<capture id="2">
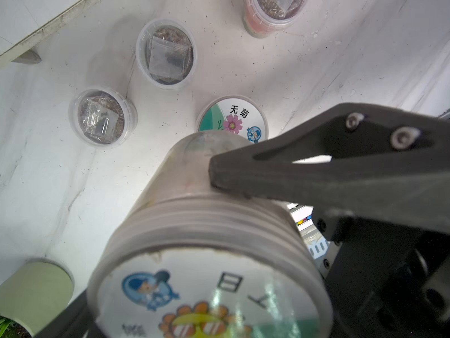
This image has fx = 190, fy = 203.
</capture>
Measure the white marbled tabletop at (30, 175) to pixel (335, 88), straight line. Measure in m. 0.493 m
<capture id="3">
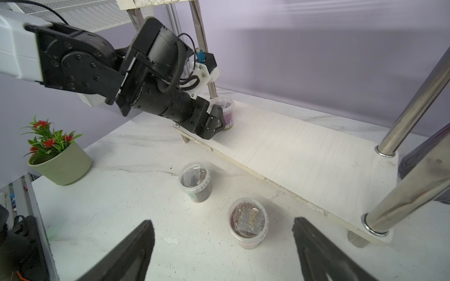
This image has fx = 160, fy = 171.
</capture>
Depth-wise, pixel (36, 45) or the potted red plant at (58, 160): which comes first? pixel (36, 45)
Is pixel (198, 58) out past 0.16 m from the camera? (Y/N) Y
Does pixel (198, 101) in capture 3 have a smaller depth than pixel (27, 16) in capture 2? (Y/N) N
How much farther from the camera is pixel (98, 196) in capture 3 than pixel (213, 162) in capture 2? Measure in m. 0.343 m
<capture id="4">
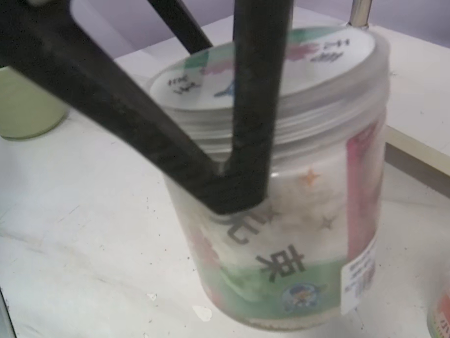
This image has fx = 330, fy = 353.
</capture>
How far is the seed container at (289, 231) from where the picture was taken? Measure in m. 0.104 m
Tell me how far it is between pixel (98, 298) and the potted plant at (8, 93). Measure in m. 0.274 m
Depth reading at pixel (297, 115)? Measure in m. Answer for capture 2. 0.311 m
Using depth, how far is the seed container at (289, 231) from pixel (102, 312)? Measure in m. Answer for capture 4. 0.221 m
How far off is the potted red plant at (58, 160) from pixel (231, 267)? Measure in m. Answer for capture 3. 0.491 m
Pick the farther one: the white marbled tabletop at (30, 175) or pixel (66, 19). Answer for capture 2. the white marbled tabletop at (30, 175)
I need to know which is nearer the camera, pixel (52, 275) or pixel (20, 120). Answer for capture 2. pixel (20, 120)
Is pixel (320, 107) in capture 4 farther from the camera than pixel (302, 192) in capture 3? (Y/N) N
